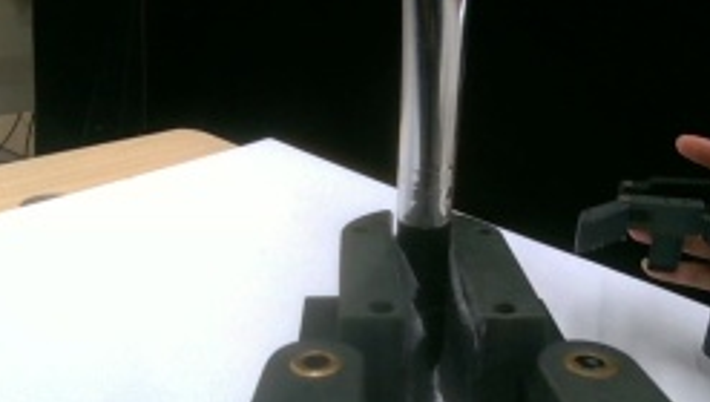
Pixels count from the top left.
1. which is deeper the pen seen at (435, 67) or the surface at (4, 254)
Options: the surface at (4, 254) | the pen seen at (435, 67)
the surface at (4, 254)
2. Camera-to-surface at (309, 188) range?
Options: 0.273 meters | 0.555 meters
0.555 meters
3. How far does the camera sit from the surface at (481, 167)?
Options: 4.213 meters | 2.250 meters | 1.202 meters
1.202 meters
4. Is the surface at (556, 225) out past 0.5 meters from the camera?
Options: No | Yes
Yes
